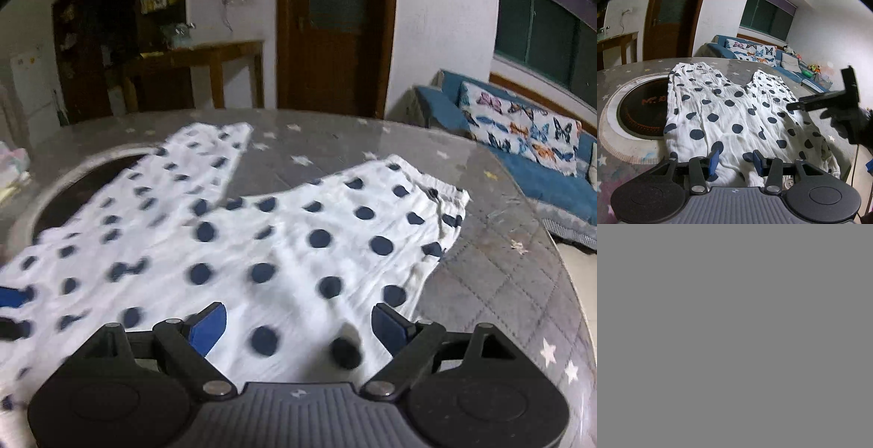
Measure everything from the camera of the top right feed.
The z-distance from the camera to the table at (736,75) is 17.2 inches.
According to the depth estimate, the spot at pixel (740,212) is 1.8 inches from the camera.
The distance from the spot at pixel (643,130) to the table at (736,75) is 13.9 inches.
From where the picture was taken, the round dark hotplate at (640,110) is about 8.1 inches away.
